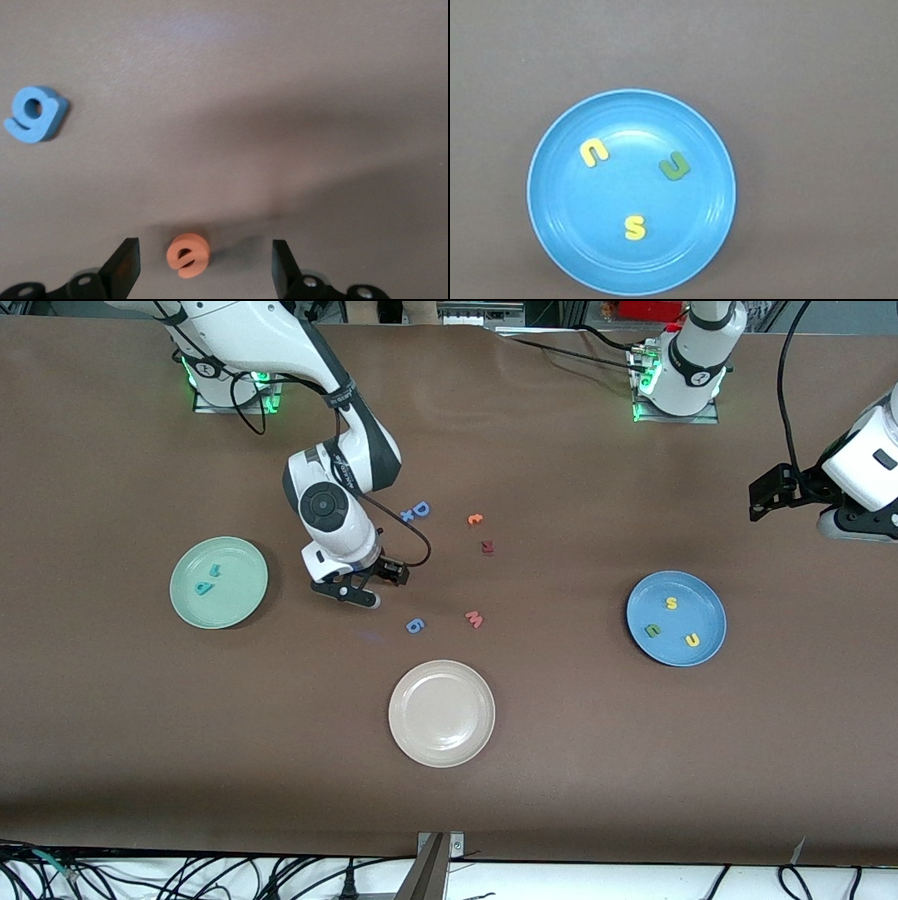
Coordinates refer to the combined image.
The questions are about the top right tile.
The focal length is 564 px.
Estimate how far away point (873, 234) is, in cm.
56.8
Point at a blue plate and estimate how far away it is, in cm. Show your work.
Location: (621, 261)
Opposite edges: (527, 192), (736, 192)
Span in pixels = 736 - 527 = 209 px
Actual span ≈ 19.7 cm
Distance from the camera = focal length * actual span / span in pixels = 564 * 19.7 / 209 = 53.2 cm
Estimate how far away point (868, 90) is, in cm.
54.5
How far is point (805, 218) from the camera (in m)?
0.564
